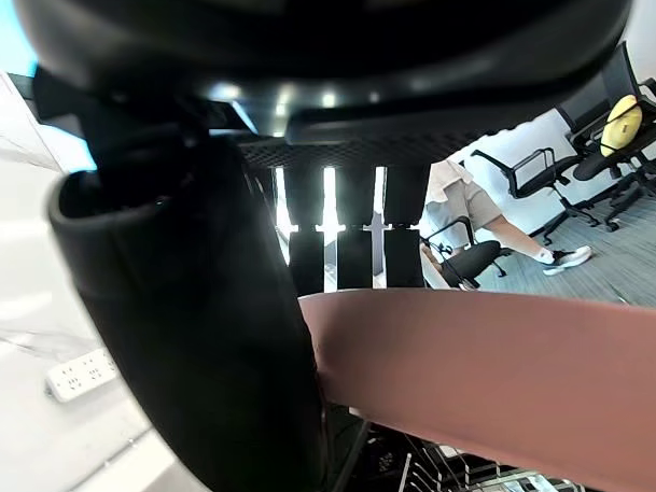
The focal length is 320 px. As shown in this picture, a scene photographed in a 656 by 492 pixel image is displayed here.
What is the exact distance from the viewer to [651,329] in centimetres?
6.0

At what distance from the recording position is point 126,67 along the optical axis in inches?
1.71

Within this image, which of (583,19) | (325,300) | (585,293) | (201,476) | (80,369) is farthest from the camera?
(585,293)

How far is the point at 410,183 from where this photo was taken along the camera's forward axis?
0.114 m

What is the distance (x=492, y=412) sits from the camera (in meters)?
0.061

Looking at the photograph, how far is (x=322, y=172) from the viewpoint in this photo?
0.110 m

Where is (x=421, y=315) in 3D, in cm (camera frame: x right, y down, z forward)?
(2.3, 1.7, 7.8)

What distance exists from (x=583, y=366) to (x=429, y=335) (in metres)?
0.029

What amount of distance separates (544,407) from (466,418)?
0.014 metres

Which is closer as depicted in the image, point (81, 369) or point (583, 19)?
point (583, 19)

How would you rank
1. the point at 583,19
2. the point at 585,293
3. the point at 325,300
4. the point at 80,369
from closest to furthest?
the point at 583,19, the point at 325,300, the point at 80,369, the point at 585,293

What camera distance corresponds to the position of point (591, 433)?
53 millimetres

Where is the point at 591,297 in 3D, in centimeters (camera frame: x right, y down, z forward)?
(124.0, 24.4, 150.9)

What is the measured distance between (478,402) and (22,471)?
2.688 feet

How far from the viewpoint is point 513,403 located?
6.0 cm

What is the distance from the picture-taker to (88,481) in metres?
0.560

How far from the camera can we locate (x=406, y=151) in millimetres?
81

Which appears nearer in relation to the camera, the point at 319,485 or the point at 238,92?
the point at 238,92

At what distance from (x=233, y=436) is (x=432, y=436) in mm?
39

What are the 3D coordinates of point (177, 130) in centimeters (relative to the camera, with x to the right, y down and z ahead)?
(-2.2, -1.7, 4.8)

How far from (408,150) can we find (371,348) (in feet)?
0.162

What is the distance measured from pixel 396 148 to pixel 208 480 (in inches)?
3.25

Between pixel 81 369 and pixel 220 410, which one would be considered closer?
pixel 220 410
